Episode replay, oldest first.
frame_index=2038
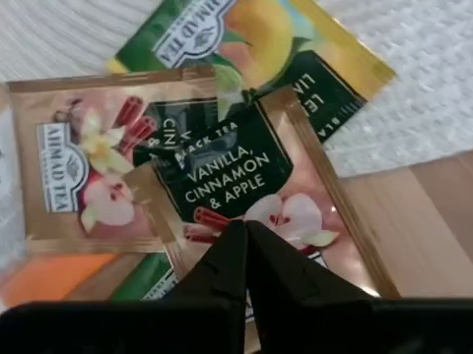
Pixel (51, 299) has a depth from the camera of 120 mm.
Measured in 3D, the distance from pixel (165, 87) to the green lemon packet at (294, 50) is 45 mm.
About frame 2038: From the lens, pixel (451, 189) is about 100 mm away.
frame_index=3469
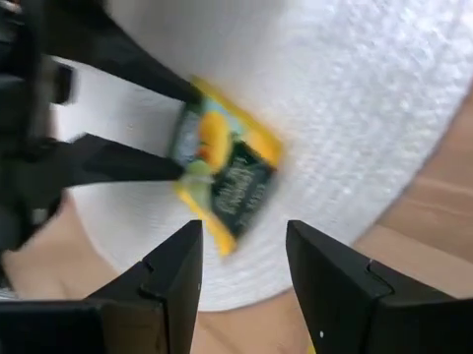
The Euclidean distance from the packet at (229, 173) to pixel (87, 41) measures 95 mm.
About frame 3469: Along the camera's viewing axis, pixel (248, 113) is 152 mm out.
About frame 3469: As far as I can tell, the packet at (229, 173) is 158 mm from the camera.
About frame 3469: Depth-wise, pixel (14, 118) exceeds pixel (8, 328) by 107 mm.
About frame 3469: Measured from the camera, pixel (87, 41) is 153 mm away.
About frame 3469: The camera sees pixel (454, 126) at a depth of 99 mm.
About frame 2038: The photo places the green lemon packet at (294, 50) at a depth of 105 mm.
